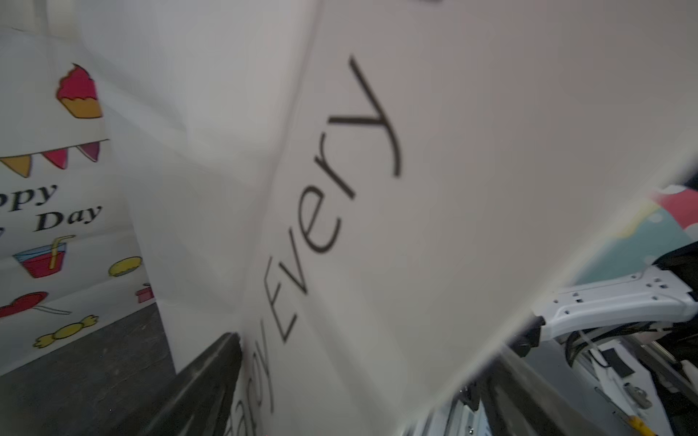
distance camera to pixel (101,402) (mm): 224
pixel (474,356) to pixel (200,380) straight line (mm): 73
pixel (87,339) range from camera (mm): 245
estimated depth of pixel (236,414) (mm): 88
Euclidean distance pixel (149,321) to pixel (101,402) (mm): 72
